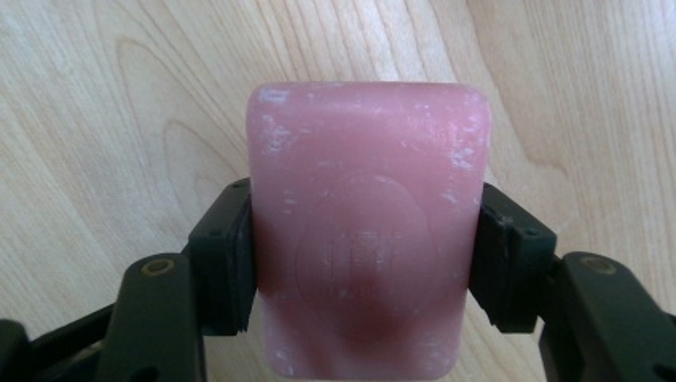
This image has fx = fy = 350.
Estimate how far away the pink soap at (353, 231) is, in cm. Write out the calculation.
Actual span ~ 4.3 cm
Edges: (254, 231), (474, 231)
Span in pixels = 474 - 254 = 220 px
Distance from the camera = focal length * actual span / span in pixels = 350 * 4.3 / 220 = 6.8 cm
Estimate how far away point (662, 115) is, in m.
0.13
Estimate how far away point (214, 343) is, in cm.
14.1
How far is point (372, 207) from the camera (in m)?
0.06
